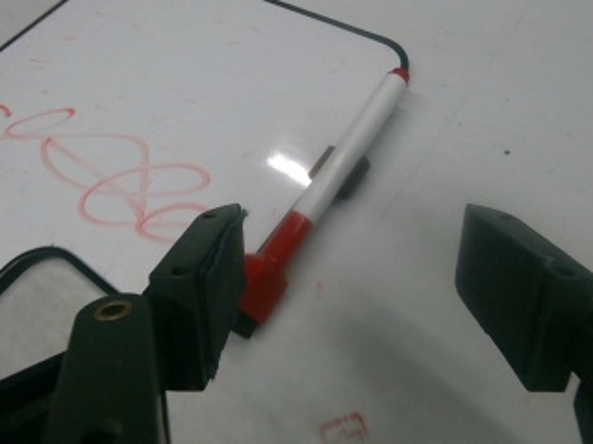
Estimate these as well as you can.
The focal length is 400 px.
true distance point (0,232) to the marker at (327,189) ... 5.3 in
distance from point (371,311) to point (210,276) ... 3.0 in
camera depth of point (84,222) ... 6.6 in
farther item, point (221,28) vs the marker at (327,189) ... point (221,28)
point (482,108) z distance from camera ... 6.5 in
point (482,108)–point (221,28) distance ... 5.3 in
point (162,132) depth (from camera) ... 7.2 in
